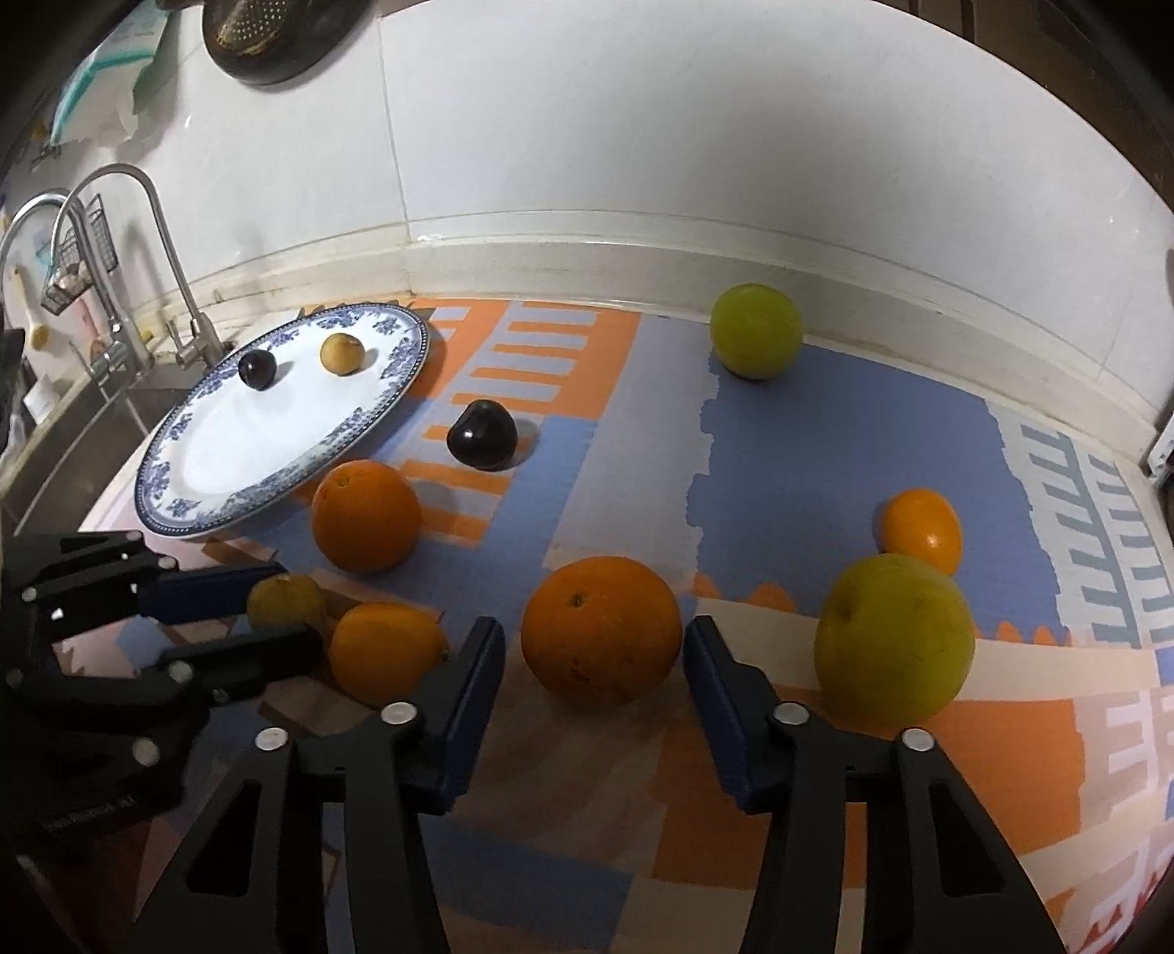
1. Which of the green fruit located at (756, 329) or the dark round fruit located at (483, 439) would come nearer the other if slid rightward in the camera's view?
the dark round fruit
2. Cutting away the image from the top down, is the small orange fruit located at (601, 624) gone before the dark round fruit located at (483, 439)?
no
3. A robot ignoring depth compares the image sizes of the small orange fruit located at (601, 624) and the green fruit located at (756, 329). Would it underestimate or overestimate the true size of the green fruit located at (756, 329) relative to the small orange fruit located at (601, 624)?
underestimate
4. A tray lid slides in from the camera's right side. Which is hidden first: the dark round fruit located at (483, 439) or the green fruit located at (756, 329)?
the green fruit
